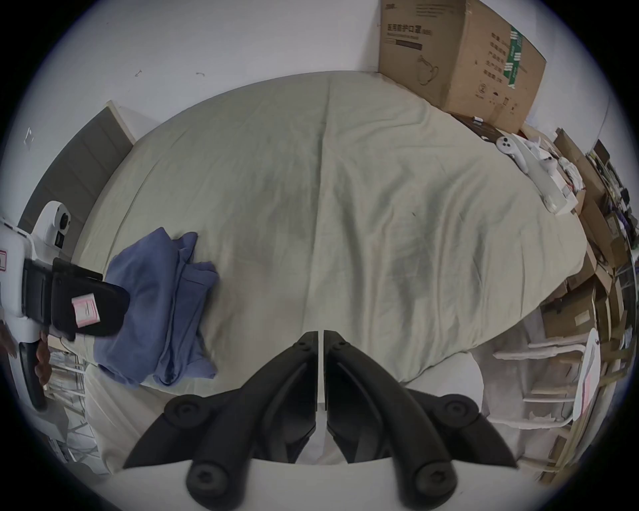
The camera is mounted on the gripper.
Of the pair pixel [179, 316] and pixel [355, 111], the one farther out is pixel [355, 111].
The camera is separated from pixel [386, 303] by 7 inches.
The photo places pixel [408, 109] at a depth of 15 inches.
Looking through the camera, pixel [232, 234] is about 9 inches away.
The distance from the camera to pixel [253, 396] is 2 inches.
